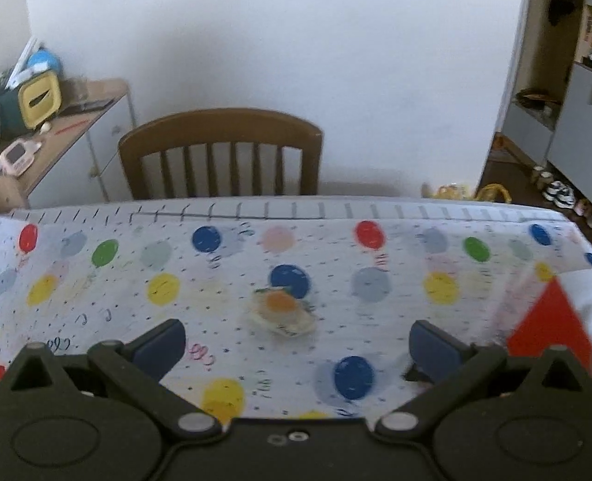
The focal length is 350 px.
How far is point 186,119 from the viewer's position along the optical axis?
0.685 m

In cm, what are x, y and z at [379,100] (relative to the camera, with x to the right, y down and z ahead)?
(27.0, -45.2, 103.2)

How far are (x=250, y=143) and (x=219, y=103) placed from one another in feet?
1.205

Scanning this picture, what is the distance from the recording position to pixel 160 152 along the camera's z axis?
727mm

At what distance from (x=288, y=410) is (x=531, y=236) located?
44.3 centimetres

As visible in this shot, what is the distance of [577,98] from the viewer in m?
1.590

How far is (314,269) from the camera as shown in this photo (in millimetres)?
399

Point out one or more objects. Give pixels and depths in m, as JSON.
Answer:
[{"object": "cluttered side desk", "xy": [29, 125], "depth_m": 0.644}, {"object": "wooden chair", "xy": [223, 127], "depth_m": 0.709}]

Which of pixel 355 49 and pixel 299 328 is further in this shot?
pixel 355 49

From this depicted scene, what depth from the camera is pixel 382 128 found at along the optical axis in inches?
43.21

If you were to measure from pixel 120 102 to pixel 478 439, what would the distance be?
109.6 centimetres

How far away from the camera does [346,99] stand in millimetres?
1025

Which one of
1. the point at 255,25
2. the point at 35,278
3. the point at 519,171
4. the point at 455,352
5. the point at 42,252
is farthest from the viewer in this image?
the point at 519,171

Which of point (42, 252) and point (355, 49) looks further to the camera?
point (355, 49)

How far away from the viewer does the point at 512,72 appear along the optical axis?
220.9cm

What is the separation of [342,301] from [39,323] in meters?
0.357

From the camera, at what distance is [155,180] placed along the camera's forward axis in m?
0.784

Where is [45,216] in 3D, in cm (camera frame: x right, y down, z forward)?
(-42.0, -4.0, 46.6)
